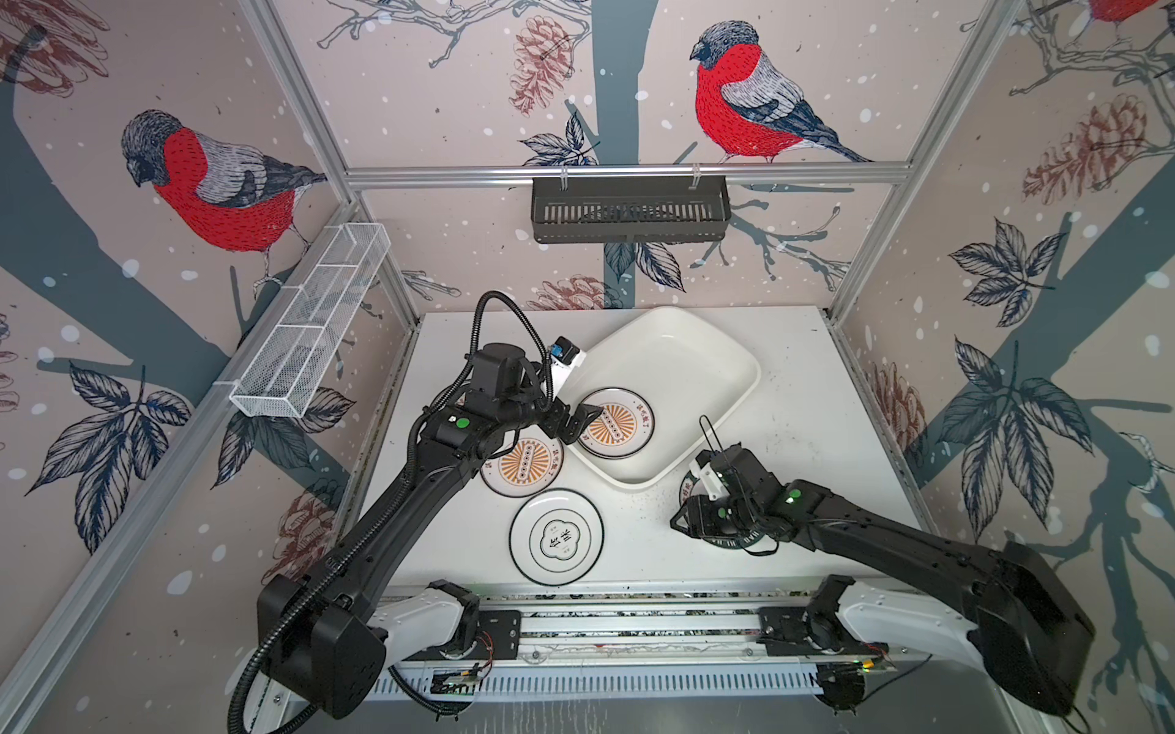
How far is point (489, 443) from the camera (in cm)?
55.3
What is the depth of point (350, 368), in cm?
100.5
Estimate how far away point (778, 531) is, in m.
0.60
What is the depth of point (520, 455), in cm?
96.5
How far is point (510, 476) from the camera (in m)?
0.93
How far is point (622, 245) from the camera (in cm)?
112.4
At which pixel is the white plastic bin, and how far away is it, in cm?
(693, 375), 106.9 cm
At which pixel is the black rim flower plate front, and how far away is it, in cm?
(557, 537), 85.0 cm
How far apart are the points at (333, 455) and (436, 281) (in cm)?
50.1
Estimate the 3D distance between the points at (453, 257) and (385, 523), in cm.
82.9
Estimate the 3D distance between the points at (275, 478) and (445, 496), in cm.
47.9
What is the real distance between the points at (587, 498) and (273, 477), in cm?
56.0
